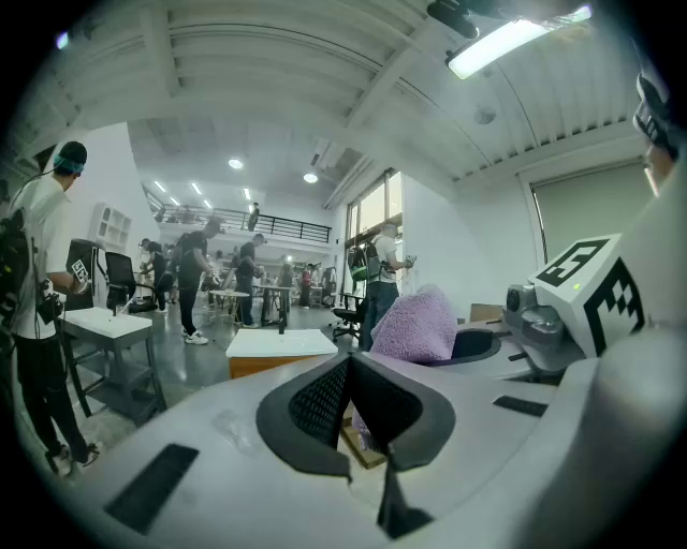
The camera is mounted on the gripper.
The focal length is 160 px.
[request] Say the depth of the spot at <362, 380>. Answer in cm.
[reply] About 8.7 centimetres from the camera.
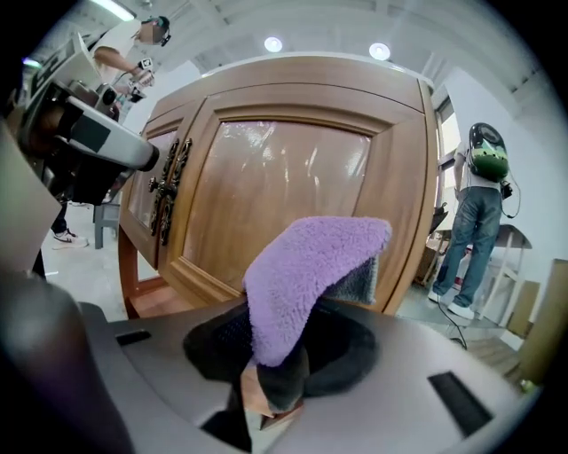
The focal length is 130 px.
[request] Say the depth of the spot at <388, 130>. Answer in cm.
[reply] About 8.1 centimetres from the camera.
